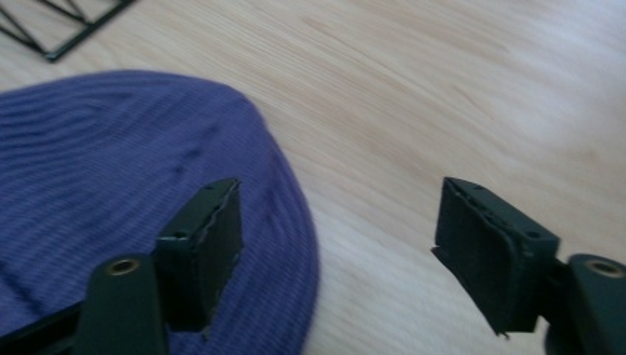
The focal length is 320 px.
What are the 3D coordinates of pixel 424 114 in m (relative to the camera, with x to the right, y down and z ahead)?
(0.072, -0.040, 0.205)

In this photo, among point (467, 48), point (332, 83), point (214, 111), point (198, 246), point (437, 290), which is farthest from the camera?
point (467, 48)

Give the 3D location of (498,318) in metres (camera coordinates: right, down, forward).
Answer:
(0.042, 0.032, 0.072)

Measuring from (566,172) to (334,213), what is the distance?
14.8cm

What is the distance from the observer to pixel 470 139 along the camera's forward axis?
0.20 m

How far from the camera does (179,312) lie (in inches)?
2.72

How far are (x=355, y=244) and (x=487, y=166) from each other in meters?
0.10

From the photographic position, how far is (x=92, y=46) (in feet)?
0.68

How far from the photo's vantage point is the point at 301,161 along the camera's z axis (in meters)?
0.18

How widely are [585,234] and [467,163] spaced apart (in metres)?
0.07

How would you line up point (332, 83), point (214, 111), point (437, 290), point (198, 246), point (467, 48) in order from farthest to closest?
point (467, 48), point (332, 83), point (214, 111), point (437, 290), point (198, 246)

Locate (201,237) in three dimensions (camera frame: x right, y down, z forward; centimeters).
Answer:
(-2.4, 1.3, 6.9)

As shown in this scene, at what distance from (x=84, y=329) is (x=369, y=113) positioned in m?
0.18

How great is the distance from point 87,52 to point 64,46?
0.01 m

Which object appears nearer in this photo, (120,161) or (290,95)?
(120,161)

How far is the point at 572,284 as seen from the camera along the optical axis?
61 millimetres

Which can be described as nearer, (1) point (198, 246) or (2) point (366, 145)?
(1) point (198, 246)

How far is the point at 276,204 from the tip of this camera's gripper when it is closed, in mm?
59

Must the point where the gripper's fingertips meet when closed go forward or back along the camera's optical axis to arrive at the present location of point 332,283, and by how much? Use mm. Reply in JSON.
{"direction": "forward", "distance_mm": 45}

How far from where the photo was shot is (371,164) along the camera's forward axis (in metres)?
0.19

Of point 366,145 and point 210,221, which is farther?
point 366,145

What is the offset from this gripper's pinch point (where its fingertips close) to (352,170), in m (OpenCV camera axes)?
(0.014, -0.010, 0.072)

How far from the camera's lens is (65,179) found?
16.3cm

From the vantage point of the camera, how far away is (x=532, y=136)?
20.5 centimetres

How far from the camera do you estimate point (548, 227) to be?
0.18 metres

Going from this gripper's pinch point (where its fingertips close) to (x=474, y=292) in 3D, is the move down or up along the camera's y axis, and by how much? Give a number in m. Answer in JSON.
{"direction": "down", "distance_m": 0.023}

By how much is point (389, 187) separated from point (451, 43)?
0.13m
